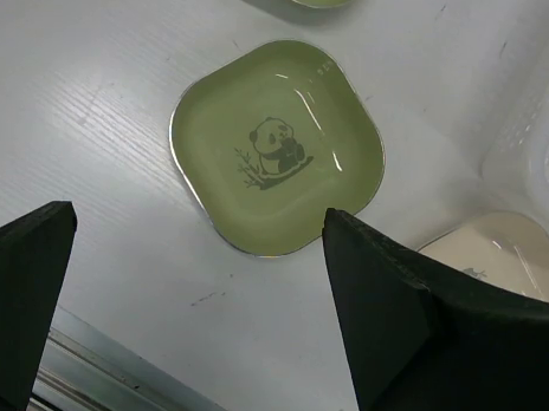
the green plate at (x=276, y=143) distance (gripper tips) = 9.0 in
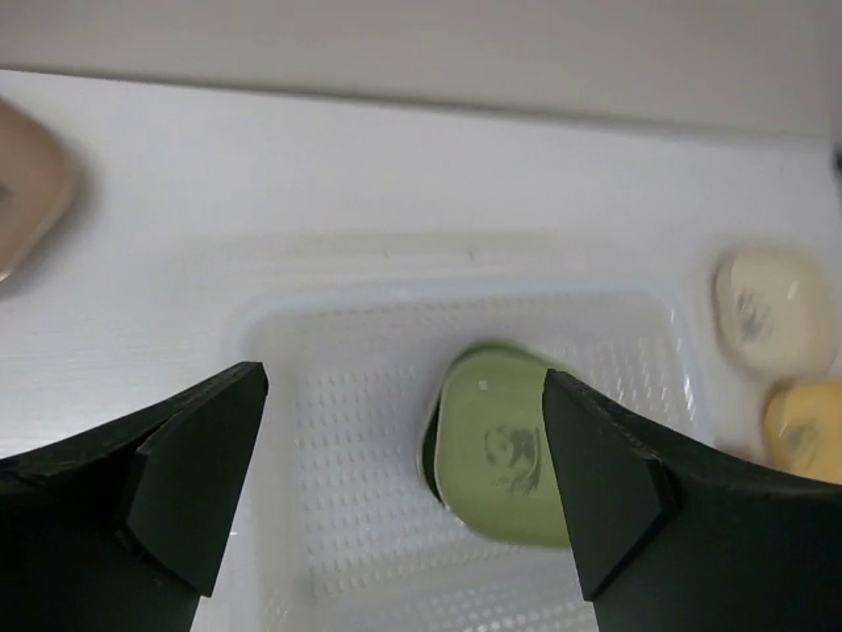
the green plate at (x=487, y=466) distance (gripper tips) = 11.8 in
